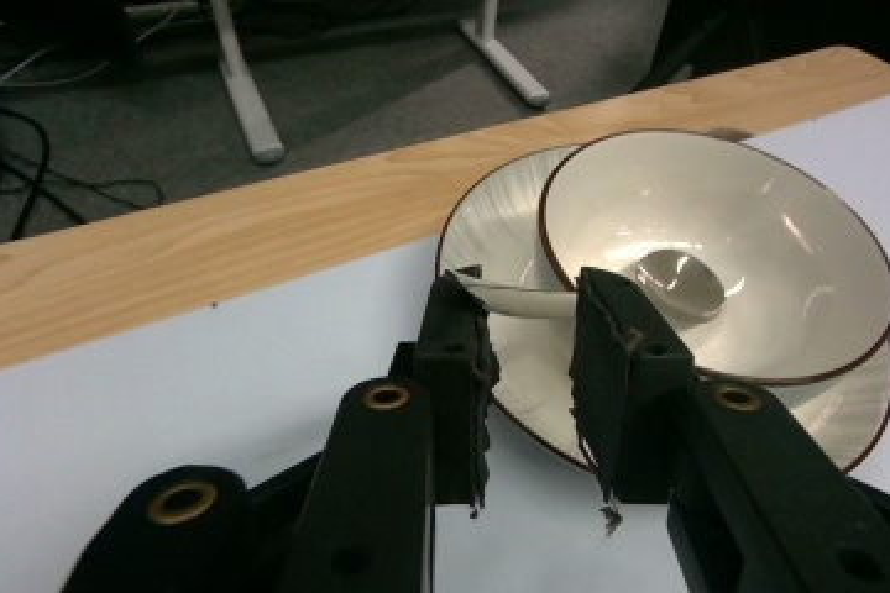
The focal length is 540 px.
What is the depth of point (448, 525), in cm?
17.9
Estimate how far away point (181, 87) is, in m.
1.41
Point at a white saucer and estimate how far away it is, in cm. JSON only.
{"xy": [841, 406], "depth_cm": 19.4}
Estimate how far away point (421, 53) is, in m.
1.63
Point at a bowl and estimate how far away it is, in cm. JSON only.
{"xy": [656, 191], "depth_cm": 21.4}
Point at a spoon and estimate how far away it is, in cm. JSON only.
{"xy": [678, 280], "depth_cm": 21.5}
